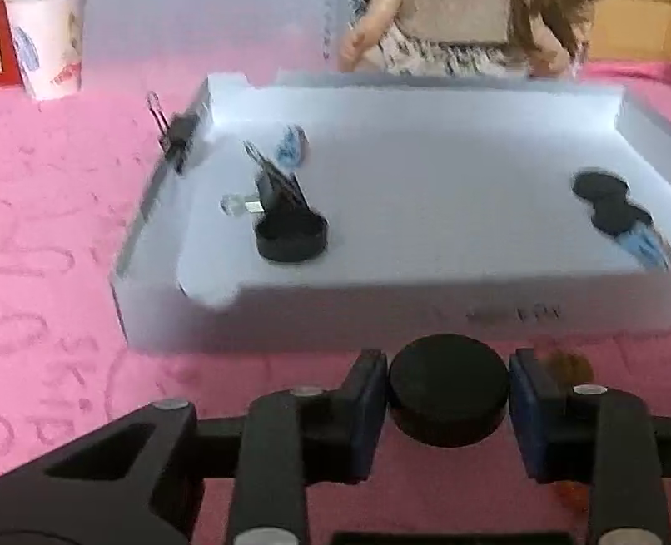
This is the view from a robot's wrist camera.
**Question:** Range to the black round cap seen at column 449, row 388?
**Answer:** 5.0 in

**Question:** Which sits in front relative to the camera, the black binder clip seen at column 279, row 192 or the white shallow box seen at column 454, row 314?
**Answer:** the white shallow box

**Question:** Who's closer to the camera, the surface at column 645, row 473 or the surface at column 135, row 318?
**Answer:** the surface at column 645, row 473

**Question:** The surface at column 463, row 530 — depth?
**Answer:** 6.8 in

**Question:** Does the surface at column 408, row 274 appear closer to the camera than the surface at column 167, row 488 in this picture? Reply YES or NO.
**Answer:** NO

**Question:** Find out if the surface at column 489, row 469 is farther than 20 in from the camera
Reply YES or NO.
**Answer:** NO

